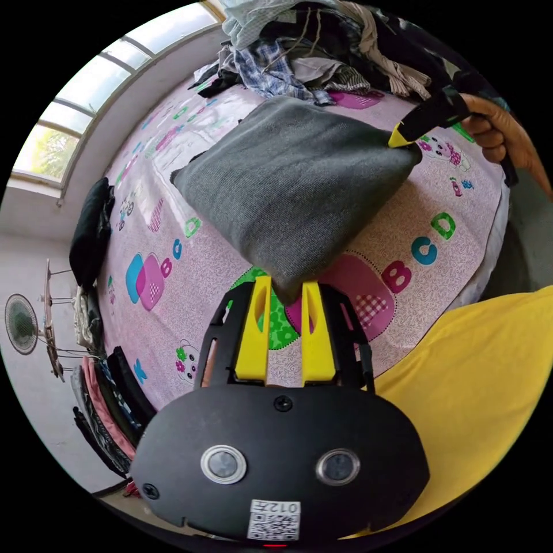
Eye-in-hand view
Q: Please report the distance between the lens and the spot at (187, 389).
A. 34.6 cm B. 69.9 cm
A: A
Q: Which is further into the scene, the spot at (170, 239) or the spot at (199, 295)?
A. the spot at (170, 239) B. the spot at (199, 295)
A: A
Q: Quick sanity check: the spot at (398, 200) more than 40 cm out from the camera?
A. Yes B. No
A: B
Q: Which is at a greater distance from the camera, the spot at (197, 288) or the spot at (389, 330)?
A. the spot at (389, 330) B. the spot at (197, 288)
A: B
Q: Find the real distance, not the image one, between the spot at (197, 288) and the spot at (389, 330).
A. 26.0 cm B. 36.8 cm
A: B
Q: What's the camera depth reading for the spot at (360, 264)?
A. 23.9 cm B. 77.6 cm C. 43.1 cm D. 13.3 cm
A: A
Q: Report the point-to-point distance between the spot at (199, 295) and the spot at (360, 264).
A. 62.2 cm B. 31.1 cm
A: B
